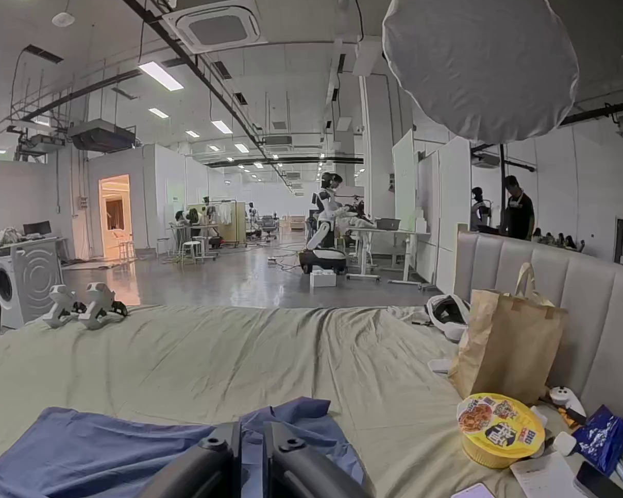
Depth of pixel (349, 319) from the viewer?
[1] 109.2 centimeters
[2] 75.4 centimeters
1
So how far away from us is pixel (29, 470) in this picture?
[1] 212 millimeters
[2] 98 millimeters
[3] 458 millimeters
1
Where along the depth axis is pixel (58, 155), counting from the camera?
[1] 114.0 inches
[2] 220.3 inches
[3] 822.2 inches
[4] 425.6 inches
2
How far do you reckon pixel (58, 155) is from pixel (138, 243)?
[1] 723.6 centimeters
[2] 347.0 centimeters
2
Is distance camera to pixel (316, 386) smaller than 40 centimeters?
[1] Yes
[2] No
2
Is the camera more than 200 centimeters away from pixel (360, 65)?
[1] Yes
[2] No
1
